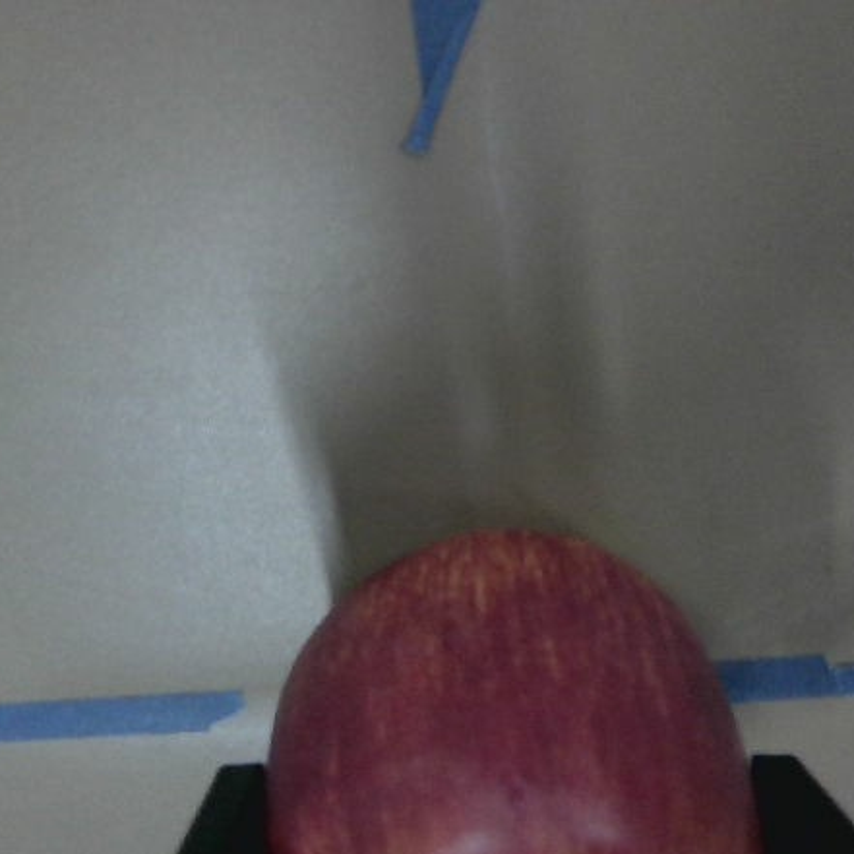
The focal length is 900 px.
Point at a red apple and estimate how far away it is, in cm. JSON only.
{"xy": [508, 754], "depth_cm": 13.2}
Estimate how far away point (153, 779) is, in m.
0.191
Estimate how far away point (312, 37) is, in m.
0.124
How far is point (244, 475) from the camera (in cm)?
15.6
